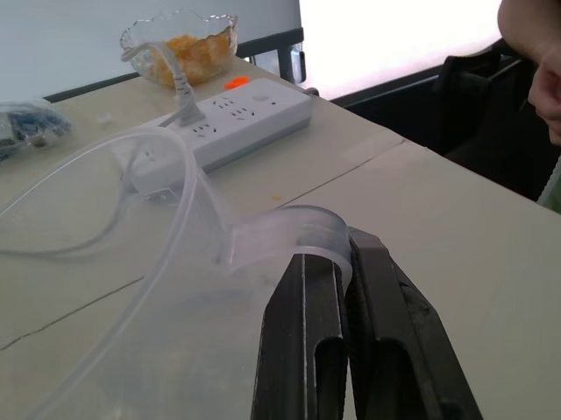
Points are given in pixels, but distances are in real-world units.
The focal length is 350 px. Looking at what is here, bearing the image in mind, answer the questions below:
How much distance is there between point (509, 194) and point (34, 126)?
503 mm

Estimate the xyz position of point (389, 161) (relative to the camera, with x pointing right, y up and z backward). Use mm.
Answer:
(96, 41, -291)

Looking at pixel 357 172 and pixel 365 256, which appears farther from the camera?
pixel 357 172

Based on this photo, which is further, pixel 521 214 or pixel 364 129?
pixel 364 129

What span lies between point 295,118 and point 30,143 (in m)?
0.320

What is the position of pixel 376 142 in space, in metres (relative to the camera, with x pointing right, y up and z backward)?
(0.091, 0.062, -0.316)

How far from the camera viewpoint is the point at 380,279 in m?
0.069

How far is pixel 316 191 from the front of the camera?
27.0 cm

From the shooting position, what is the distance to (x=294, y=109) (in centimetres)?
34.4

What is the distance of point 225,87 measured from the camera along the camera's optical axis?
1.492ft

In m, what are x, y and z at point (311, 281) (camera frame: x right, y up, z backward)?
(0.007, -0.014, -0.068)

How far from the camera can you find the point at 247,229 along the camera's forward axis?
0.086m

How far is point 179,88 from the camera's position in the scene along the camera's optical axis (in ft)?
1.014

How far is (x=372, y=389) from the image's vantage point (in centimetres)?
6.2

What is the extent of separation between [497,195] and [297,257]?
9.01 inches

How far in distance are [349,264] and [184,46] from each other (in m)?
0.500

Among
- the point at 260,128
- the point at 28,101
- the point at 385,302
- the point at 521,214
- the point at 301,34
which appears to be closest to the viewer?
the point at 385,302

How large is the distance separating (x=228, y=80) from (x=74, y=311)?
0.384m

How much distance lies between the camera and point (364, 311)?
64 millimetres

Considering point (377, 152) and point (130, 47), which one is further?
point (130, 47)

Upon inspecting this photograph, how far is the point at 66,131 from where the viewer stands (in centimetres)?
42.9

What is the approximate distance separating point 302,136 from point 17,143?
13.20 inches

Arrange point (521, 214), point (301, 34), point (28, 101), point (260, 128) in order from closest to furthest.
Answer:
point (521, 214) < point (260, 128) < point (28, 101) < point (301, 34)
